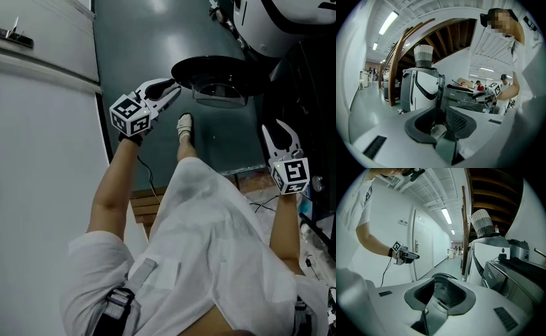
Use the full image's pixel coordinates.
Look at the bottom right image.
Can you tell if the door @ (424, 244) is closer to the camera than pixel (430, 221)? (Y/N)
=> Y
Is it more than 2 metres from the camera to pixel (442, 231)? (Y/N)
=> Y
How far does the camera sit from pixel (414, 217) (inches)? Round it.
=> 43
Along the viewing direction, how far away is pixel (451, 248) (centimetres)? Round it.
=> 438
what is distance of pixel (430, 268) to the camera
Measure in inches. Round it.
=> 77
